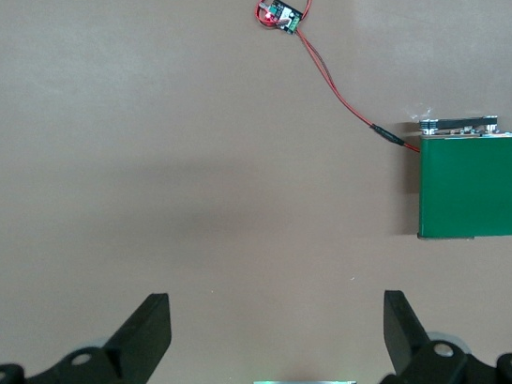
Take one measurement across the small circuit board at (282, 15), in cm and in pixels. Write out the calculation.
Real size ≈ 5.0 cm
Edges: (268, 7), (297, 24)
Size in pixels = √((297 − 268)² + (24 − 7)²) = 34 px
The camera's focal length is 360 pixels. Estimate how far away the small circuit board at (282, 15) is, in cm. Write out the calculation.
Depth = focal length × real size / size in pixels = 360 × 5.0 / 34 = 52.9 cm
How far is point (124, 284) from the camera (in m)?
0.654
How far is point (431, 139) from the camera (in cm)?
51.5
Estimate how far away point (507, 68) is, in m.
0.559
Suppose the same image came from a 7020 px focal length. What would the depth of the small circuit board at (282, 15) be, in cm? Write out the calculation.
Depth = focal length × real size / size in pixels = 7020 × 5.0 / 34 = 1032.4 cm
